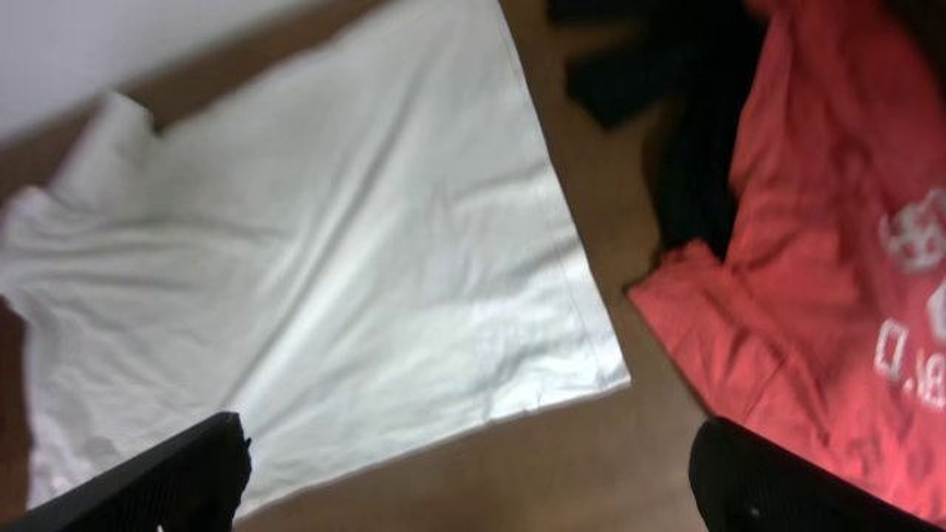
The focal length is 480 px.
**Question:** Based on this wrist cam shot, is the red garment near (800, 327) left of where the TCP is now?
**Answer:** No.

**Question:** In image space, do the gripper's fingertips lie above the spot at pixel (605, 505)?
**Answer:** Yes.

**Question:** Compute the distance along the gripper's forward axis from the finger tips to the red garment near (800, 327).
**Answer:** 27.9 centimeters.

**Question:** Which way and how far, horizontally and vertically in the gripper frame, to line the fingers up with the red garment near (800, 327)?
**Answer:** Right 28.3 centimeters; down 14.7 centimeters.

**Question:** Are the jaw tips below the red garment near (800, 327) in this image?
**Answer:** Yes.

